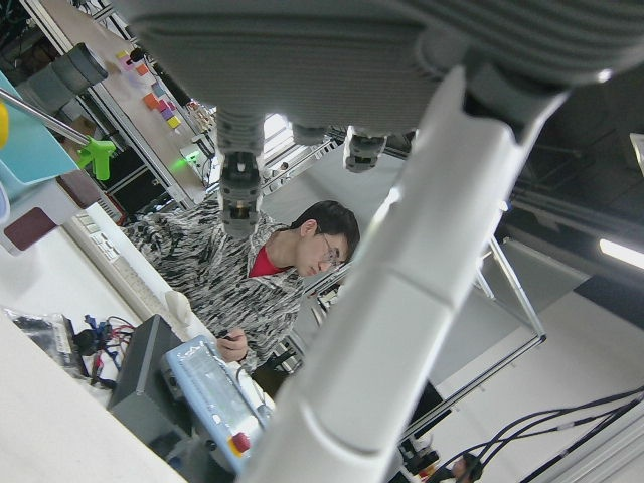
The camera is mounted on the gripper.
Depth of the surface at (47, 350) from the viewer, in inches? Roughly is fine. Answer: 23 in.
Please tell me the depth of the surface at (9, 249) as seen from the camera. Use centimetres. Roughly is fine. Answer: 67 cm.
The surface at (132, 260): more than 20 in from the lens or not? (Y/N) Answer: Y.
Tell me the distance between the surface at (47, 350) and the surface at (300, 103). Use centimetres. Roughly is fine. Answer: 63 cm.
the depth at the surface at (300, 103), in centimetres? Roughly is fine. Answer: 10 cm.
